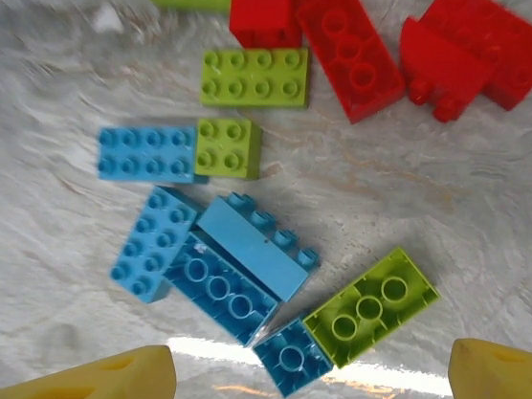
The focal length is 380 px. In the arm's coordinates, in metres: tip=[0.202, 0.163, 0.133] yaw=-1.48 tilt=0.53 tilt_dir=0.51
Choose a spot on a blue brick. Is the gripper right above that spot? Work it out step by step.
Blue brick: pixel (245, 232)
Where the gripper would land: (356, 293)
Gap right in the picture ≈ -0.053 m
Gap up in the picture ≈ 0.033 m
Picture right, in the arm's axes = (cos(yaw), sin(yaw)) = (cos(-1.48), sin(-1.48)) = (0.091, -0.996)
Picture up, in the arm's axes = (-sin(yaw), cos(yaw)) = (0.996, 0.091)
Move = gap right · picture right + gap up · picture up = -0.053 · (0.091, -0.996) + 0.033 · (0.996, 0.091) = (0.028, 0.056) m
New position = tip + move = (0.202, 0.163) + (0.028, 0.056) = (0.230, 0.219) m
Distance to move = √(0.028² + 0.056²) = 0.063 m
Lined up (within 0.02 m)? 0.063 ≥ 0.02, so no
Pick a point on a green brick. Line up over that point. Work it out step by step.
Green brick: pixel (389, 292)
Where the gripper would land: (356, 293)
Gap right in the picture ≈ 0.017 m
Gap up in the picture ≈ 0.000 m
Picture right, in the arm's axes = (cos(yaw), sin(yaw)) = (cos(-1.48), sin(-1.48)) = (0.091, -0.996)
Picture up, in the arm's axes = (-sin(yaw), cos(yaw)) = (0.996, 0.091)
Move = gap right · picture right + gap up · picture up = 0.017 · (0.091, -0.996) + 0.000 · (0.996, 0.091) = (0.002, -0.017) m
New position = tip + move = (0.202, 0.163) + (0.002, -0.017) = (0.204, 0.146) m
Distance to move = √(0.002² + (-0.017)²) = 0.017 m
Already lined up (within 0.02 m)? 0.017 < 0.02, so yes
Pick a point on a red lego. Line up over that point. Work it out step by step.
Red lego: pixel (262, 16)
Where the gripper would land: (356, 293)
Gap right in the picture ≈ -0.041 m
Gap up in the picture ≈ 0.142 m
Picture right, in the arm's axes = (cos(yaw), sin(yaw)) = (cos(-1.48), sin(-1.48)) = (0.091, -0.996)
Picture up, in the arm's axes = (-sin(yaw), cos(yaw)) = (0.996, 0.091)
Move = gap right · picture right + gap up · picture up = -0.041 · (0.091, -0.996) + 0.142 · (0.996, 0.091) = (0.138, 0.054) m
New position = tip + move = (0.202, 0.163) + (0.138, 0.054) = (0.340, 0.217) m
Distance to move = √(0.138² + 0.054²) = 0.148 m
Already lined up (within 0.02 m)? 0.148 ≥ 0.02, so no
